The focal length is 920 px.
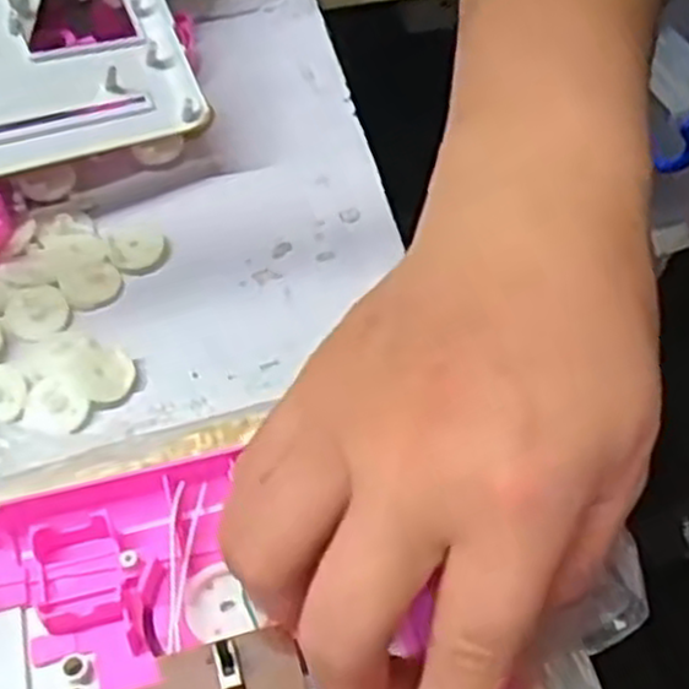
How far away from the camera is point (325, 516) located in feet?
0.678

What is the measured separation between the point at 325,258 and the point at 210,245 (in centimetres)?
4.8

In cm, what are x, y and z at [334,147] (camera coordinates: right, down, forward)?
(-0.5, -8.8, 41.7)

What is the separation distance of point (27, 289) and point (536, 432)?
0.234 m

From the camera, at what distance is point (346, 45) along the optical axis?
54.3 cm

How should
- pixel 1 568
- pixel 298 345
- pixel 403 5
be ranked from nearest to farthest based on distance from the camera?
1. pixel 1 568
2. pixel 298 345
3. pixel 403 5

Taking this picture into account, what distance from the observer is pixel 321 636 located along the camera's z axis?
0.647ft

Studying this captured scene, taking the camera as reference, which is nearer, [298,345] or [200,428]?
[200,428]

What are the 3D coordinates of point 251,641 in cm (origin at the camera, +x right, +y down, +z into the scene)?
(-2.4, 7.6, 23.3)

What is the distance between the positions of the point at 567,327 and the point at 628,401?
2.1cm

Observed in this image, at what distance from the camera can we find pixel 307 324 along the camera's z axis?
0.355 meters

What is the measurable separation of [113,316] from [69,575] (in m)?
0.126

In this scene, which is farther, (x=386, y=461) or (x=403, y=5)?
(x=403, y=5)

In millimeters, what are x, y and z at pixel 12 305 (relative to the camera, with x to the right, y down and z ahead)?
(-128, -15, 357)

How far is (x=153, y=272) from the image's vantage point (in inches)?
14.63

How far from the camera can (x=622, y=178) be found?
0.230 m

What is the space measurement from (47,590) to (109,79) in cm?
21.4

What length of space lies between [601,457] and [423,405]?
0.134 ft

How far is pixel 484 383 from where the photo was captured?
203 mm

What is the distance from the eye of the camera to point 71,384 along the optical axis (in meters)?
0.330

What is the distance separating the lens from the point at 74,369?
33.4 centimetres

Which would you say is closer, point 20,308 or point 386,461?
point 386,461

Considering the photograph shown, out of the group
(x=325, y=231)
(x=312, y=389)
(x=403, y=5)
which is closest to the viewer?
(x=312, y=389)
